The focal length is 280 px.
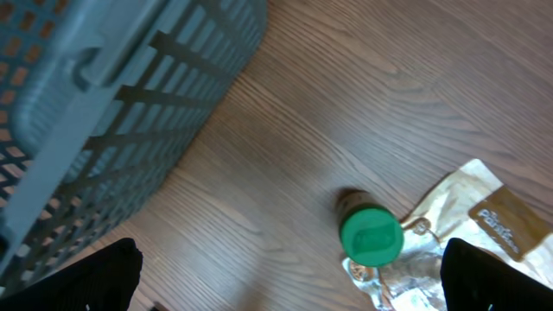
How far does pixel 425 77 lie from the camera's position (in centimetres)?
35.9

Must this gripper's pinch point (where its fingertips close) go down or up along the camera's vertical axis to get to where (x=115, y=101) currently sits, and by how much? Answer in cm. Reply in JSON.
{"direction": "up", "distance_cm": 6.4}

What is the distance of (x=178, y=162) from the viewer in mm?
410

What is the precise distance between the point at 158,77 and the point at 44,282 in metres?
0.142

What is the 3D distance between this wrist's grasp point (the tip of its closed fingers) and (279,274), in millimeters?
341

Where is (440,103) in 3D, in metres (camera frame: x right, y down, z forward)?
(0.210, -0.069, 0.360)

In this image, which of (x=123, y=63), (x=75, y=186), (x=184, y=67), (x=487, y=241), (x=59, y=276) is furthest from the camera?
(x=487, y=241)

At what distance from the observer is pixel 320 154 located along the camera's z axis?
1.261 ft

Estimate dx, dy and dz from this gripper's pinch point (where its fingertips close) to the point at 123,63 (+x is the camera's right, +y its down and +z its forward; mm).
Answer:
(-65, -73, 24)

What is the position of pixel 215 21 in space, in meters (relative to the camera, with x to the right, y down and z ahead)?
(-0.044, -0.097, 0.200)

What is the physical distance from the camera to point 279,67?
38.1 centimetres

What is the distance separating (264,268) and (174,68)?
0.315 metres

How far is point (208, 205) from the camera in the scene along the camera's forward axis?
1.349ft

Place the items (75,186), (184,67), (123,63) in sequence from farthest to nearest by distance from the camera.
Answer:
1. (184,67)
2. (75,186)
3. (123,63)

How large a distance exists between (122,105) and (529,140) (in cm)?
44.9

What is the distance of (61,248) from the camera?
0.217 m

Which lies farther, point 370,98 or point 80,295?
point 370,98

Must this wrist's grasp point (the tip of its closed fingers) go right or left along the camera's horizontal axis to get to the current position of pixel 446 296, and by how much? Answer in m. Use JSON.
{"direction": "right", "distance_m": 0.053}

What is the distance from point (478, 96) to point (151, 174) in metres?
0.411

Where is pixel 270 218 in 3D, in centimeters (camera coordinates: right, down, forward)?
(-1.0, 8.9, 40.1)

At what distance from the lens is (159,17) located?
120 millimetres

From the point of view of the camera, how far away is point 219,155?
402 millimetres

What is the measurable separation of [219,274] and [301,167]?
8.02 inches

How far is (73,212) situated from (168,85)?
113 millimetres

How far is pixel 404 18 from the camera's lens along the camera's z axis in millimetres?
356

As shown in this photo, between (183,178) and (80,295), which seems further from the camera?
(183,178)

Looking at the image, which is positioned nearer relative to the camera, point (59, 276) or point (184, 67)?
point (59, 276)
